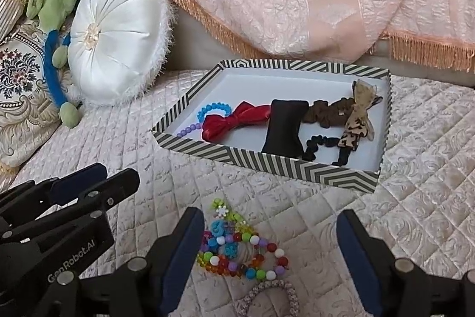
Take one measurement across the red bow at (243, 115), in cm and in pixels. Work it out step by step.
Actual size ≈ 10.5 cm
Opposite edges: (202, 131), (269, 105)
Size in pixels = √((269 − 202)² + (131 − 105)²) = 72 px
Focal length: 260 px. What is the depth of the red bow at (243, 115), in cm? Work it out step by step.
Depth = focal length × actual size ÷ size in pixels = 260 × 10.5 ÷ 72 = 37.9 cm
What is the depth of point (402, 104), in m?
0.370
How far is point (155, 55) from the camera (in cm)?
50.8
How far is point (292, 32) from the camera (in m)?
0.439
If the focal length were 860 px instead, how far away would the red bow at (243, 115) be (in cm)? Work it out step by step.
Depth = focal length × actual size ÷ size in pixels = 860 × 10.5 ÷ 72 = 125.4 cm
